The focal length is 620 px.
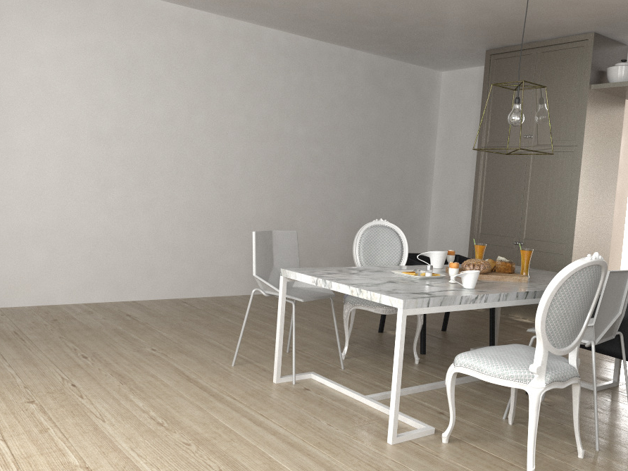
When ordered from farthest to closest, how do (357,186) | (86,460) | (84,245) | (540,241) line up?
(357,186)
(540,241)
(84,245)
(86,460)

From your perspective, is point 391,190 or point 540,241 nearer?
point 540,241

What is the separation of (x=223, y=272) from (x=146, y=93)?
163 cm

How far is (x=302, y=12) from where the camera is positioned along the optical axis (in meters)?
4.92

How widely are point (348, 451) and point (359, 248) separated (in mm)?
1789

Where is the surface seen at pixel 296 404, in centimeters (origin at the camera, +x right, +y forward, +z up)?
(-8, 286, -77)

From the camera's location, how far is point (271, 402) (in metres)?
2.87

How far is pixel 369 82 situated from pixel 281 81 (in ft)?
3.48

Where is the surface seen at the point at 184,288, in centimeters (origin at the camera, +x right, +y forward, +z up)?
(-108, 526, -44)

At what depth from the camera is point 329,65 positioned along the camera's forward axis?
19.4ft

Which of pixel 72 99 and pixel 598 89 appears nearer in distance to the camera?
pixel 72 99

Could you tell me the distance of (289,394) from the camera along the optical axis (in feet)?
9.82

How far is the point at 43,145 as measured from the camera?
450 cm

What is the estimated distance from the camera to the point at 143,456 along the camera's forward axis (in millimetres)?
2226

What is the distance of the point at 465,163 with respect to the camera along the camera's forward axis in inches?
258

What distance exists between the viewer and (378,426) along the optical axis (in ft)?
8.73

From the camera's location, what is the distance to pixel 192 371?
3.26 m

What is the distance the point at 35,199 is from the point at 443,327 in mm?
3113

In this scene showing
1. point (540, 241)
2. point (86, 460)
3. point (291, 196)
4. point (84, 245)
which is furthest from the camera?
point (291, 196)

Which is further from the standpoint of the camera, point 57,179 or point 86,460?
point 57,179

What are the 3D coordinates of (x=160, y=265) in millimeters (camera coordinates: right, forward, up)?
(-1248, 5114, -247)

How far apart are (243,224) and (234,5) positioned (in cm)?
182

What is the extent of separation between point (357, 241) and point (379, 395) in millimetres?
1247
